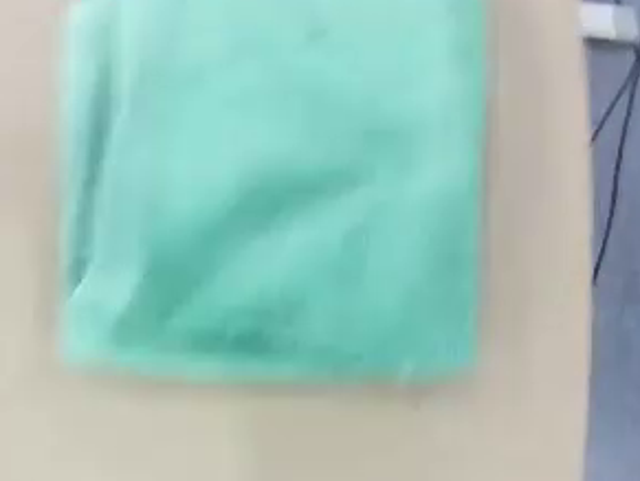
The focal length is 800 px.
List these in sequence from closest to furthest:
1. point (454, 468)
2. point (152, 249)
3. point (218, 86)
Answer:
point (152, 249), point (218, 86), point (454, 468)

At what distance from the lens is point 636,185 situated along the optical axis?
127.0cm

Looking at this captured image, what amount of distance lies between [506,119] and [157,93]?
152 mm

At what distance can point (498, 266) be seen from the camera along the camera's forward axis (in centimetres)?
34.4

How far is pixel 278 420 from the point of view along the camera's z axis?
13.11 inches

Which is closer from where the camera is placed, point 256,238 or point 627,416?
point 256,238

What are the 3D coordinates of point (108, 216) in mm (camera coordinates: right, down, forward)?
(-76, -9, 282)

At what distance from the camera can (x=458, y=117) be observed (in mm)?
318

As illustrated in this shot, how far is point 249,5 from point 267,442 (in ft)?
0.604

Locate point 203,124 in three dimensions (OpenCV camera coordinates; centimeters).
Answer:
(-4.4, -4.5, 30.5)

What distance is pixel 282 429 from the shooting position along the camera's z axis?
1.092 ft

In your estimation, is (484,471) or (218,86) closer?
(218,86)

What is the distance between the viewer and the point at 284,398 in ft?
1.095

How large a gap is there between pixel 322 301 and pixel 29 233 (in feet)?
0.427

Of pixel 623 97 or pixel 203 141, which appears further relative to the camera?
pixel 623 97

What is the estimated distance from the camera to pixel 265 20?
0.319m

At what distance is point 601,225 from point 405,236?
1044 millimetres

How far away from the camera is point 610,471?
1.246 m

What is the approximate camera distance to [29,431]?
324 millimetres

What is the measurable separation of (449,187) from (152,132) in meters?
0.117

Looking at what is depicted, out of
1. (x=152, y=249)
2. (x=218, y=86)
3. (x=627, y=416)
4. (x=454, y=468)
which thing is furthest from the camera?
(x=627, y=416)

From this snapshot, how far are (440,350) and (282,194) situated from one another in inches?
3.45

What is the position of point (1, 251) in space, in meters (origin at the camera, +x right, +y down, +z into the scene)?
(-0.137, 0.003, 0.327)
